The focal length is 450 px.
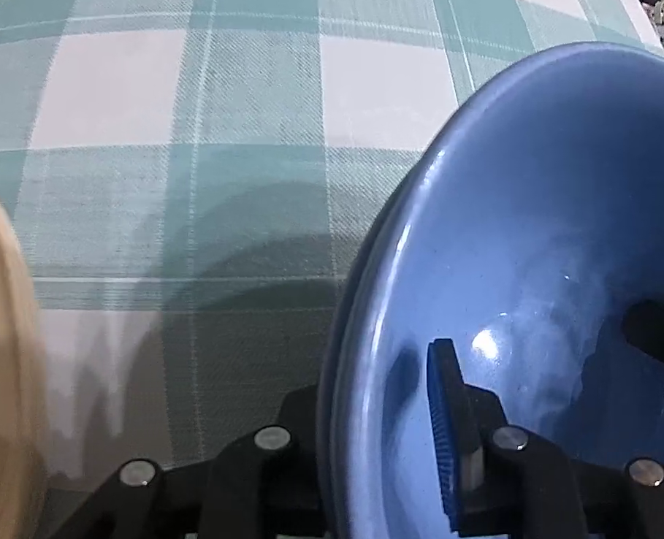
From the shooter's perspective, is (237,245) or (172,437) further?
(237,245)

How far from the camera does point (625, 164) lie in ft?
0.375

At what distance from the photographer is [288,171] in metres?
0.200

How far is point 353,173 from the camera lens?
0.206 metres

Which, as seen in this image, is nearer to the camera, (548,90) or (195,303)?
(548,90)

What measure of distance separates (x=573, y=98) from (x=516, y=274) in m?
0.064

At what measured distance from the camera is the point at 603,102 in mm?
95

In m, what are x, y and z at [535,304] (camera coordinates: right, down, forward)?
(0.071, 0.013, 0.147)

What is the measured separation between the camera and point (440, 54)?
236mm

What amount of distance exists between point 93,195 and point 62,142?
0.035 metres

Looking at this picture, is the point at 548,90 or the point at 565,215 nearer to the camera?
the point at 548,90

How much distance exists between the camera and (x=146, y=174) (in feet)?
0.611

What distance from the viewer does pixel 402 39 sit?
0.767 ft

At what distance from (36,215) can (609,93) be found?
0.222 meters

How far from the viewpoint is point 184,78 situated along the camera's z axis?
0.201 m

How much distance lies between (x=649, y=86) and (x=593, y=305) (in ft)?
0.289

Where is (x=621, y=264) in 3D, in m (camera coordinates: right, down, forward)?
(0.106, 0.000, 0.142)

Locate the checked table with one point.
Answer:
[251,44]
